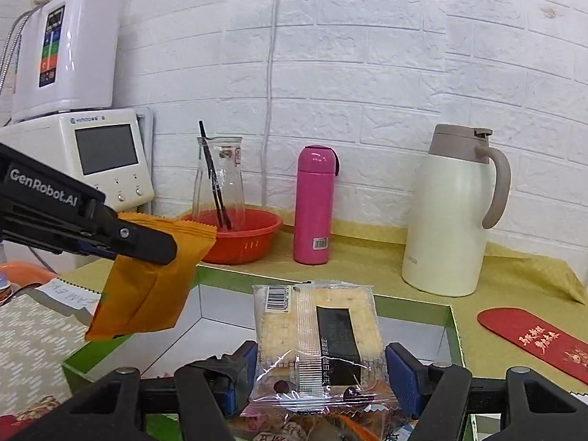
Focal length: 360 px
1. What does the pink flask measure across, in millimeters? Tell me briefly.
The pink flask has a width of 62 mm.
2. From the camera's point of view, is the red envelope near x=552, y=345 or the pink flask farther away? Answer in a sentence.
Looking at the pink flask and the red envelope near x=552, y=345, the one further back is the pink flask.
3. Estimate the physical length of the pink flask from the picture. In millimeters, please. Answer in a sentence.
The true length of the pink flask, not its pixel size, is 201 mm.
